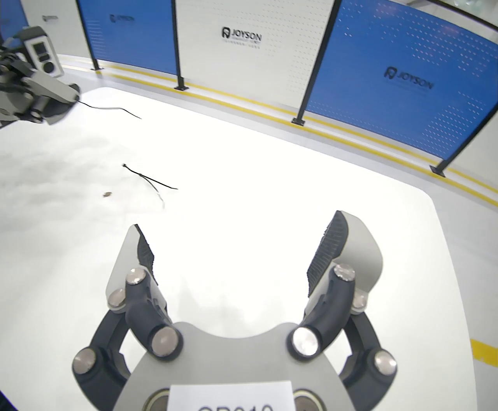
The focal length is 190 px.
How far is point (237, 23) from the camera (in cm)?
151.9
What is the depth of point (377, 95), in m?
1.541
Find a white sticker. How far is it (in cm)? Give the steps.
Pixel: (255, 396)
Edges: (169, 396), (293, 396)
Apparent span = 293 - 169 = 124 px
Physical span: about 3.3 cm
Depth = focal length * physical span / apparent span = 190 * 3.3 / 124 = 5.1 cm
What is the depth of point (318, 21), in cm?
132.4
